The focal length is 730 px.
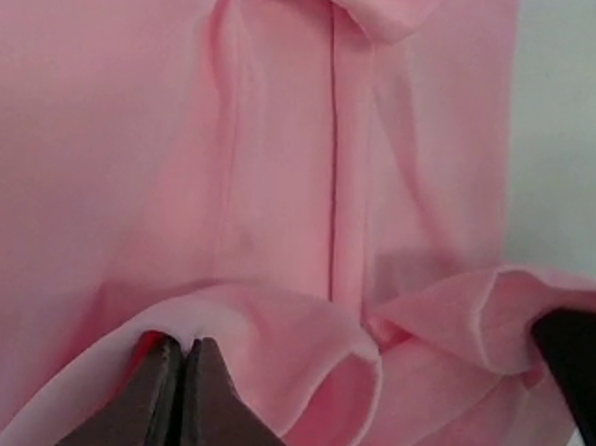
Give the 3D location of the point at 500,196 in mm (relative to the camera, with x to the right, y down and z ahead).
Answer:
(85, -11, 318)

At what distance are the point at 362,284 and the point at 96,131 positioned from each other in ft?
0.378

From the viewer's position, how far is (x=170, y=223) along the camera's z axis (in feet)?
0.710

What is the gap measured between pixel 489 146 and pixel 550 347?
0.352ft

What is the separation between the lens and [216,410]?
99mm

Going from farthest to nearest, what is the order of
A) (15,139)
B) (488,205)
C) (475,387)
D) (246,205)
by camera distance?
(488,205)
(475,387)
(246,205)
(15,139)

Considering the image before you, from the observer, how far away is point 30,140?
18.9 cm

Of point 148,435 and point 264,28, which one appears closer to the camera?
point 148,435

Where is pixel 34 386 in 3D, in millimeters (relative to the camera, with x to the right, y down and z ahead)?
(-71, 44, 188)

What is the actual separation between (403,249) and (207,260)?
0.089 metres

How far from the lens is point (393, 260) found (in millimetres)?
280

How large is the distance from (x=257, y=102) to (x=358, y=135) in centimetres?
4.3

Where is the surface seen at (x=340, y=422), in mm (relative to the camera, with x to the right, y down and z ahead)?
(13, 63, 226)

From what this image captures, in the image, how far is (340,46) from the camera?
0.844ft

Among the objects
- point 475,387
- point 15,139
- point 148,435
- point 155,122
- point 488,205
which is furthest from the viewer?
point 488,205

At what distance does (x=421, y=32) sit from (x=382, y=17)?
4.0cm

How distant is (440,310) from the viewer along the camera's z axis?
0.828 ft

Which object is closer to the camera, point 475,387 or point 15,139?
point 15,139

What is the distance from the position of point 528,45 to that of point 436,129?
7.3cm

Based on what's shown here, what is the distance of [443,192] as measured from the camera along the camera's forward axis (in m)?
0.294

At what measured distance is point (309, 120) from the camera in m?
0.252

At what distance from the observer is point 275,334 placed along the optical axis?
196 mm
